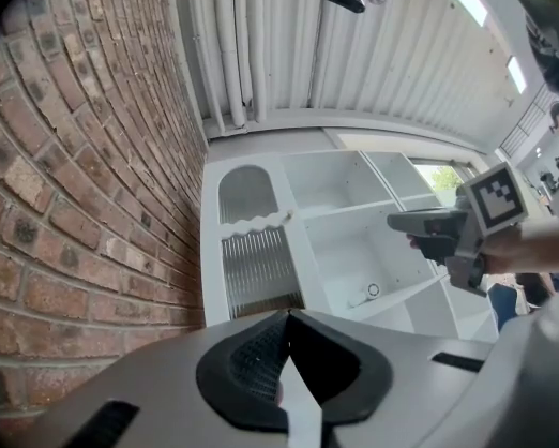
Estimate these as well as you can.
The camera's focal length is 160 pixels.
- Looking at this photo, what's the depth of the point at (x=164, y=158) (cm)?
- 50.3 cm.
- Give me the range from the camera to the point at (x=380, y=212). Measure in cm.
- I'd say 57.6 cm.
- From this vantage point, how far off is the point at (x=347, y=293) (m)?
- Depth: 0.579 m.
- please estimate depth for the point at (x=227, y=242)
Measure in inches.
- 18.3 in.
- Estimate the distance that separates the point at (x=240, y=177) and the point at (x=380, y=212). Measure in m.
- My estimate is 0.576 m.
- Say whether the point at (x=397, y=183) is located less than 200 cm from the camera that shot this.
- Yes
